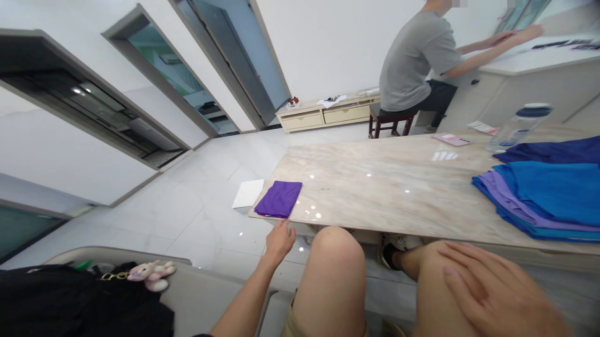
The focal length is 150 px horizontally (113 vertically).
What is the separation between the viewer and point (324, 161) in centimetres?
84.3

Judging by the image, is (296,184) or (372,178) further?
(296,184)

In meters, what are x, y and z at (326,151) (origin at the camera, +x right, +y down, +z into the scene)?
(0.182, -0.147, 0.931)

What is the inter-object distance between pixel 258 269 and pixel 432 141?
105.6cm

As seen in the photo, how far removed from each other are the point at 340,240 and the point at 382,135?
1.921 metres

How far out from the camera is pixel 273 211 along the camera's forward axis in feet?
2.000

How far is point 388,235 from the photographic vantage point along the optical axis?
0.661 metres

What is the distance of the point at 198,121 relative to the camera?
120.20 inches

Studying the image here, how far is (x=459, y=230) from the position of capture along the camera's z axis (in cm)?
42.3

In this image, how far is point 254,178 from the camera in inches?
64.69

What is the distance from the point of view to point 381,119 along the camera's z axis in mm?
1175

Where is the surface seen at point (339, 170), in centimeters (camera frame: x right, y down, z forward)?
(21.3, 1.1, 74.6)

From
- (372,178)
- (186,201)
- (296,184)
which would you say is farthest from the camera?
(186,201)

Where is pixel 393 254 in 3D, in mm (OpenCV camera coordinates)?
(372, 439, 565)

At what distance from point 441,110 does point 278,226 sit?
153.0 cm

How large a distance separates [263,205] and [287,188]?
152 millimetres

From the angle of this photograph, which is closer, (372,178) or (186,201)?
(372,178)

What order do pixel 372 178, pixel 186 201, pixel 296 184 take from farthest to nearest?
1. pixel 186 201
2. pixel 296 184
3. pixel 372 178

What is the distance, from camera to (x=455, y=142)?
0.715 meters

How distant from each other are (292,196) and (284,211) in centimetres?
10.5

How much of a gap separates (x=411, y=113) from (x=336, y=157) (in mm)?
853

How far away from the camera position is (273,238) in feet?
1.500
